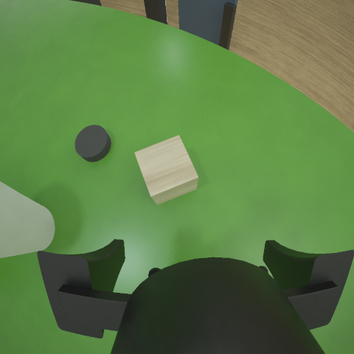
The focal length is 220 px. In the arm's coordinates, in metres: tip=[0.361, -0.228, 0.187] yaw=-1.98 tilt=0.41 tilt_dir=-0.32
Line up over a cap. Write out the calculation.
Cap: at (93, 143)
Spot straight below the gripper: (192, 247)
Error right in the image ≈ -0.115 m
Error up in the image ≈ 0.109 m
Image right, in the arm's axes = (cos(yaw), sin(yaw)) = (cos(-1.98), sin(-1.98)) = (-0.398, -0.917)
Image up, in the arm's axes = (-sin(yaw), cos(yaw)) = (0.917, -0.398)
Move = error right × image right + error up × image up = -0.115 × (-0.398, -0.917) + 0.109 × (0.917, -0.398) = (0.146, 0.062) m
Target = tip + move = (0.361, -0.228) + (0.146, 0.062) = (0.507, -0.166) m
Length of the move = √(0.146² + 0.062²) = 0.159 m
Lined up before moving (within 0.02 m)? 0.159 ≥ 0.02, so no
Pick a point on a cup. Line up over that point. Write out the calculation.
Cup: at (10, 223)
Spot straight below the gripper: (192, 247)
Error right in the image ≈ -0.151 m
Error up in the image ≈ 0.008 m
Image right, in the arm's axes = (cos(yaw), sin(yaw)) = (cos(-1.98), sin(-1.98)) = (-0.398, -0.917)
Image up, in the arm's axes = (-sin(yaw), cos(yaw)) = (0.917, -0.398)
Move = error right × image right + error up × image up = -0.151 × (-0.398, -0.917) + 0.008 × (0.917, -0.398) = (0.067, 0.135) m
Target = tip + move = (0.361, -0.228) + (0.067, 0.135) = (0.428, -0.093) m
Length of the move = √(0.067² + 0.135²) = 0.151 m
Lined up before moving (within 0.02 m)? 0.151 ≥ 0.02, so no
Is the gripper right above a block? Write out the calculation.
Block: at (167, 170)
Spot straight below the gripper: (192, 247)
Error right in the image ≈ -0.024 m
Error up in the image ≈ 0.068 m
Image right, in the arm's axes = (cos(yaw), sin(yaw)) = (cos(-1.98), sin(-1.98)) = (-0.398, -0.917)
Image up, in the arm's axes = (-sin(yaw), cos(yaw)) = (0.917, -0.398)
Move = error right × image right + error up × image up = -0.024 × (-0.398, -0.917) + 0.068 × (0.917, -0.398) = (0.072, -0.005) m
Target = tip + move = (0.361, -0.228) + (0.072, -0.005) = (0.433, -0.233) m
Length of the move = √(0.072² + (-0.005)²) = 0.072 m
Lined up (within 0.02 m)? 0.072 ≥ 0.02, so no
